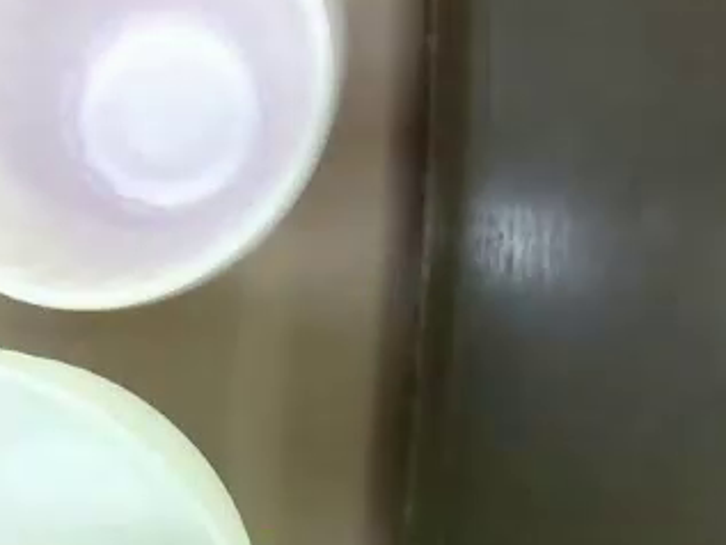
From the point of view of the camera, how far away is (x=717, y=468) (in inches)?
11.54

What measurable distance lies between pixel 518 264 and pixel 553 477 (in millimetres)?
78

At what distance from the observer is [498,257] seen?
0.276 meters

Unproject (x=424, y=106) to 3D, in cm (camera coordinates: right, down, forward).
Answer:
(2.1, -5.5, 27.2)

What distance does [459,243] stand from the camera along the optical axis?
274 millimetres

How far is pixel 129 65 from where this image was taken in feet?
0.852

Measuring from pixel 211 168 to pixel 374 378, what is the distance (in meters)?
0.089

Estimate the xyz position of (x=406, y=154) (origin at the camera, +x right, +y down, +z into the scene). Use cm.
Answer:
(1.5, -3.9, 27.3)

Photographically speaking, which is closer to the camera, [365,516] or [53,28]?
[53,28]

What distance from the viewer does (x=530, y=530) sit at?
0.951ft

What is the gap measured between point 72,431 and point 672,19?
0.237 meters

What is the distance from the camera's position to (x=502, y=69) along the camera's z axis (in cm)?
26.8

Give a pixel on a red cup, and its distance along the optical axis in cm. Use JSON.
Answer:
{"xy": [106, 69], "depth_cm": 25.9}

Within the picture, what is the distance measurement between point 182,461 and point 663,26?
224 millimetres

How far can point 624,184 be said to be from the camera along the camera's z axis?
0.276 m

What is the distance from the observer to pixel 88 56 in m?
0.255

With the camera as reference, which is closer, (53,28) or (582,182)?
(53,28)
